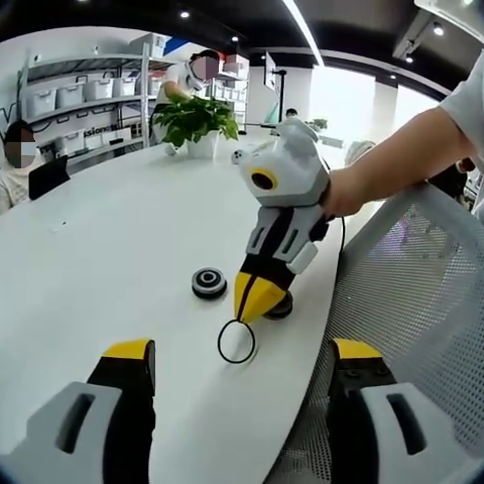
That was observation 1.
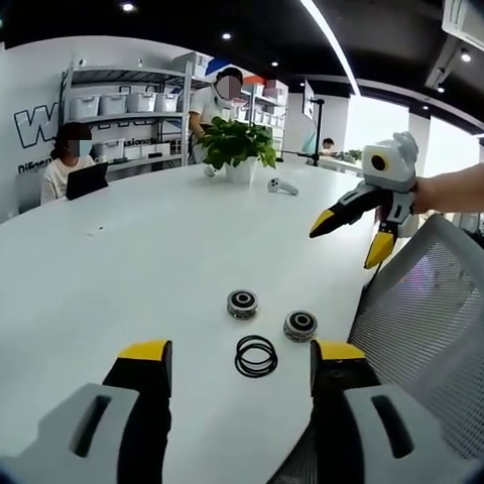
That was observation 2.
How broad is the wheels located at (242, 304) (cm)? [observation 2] 4.0 cm.
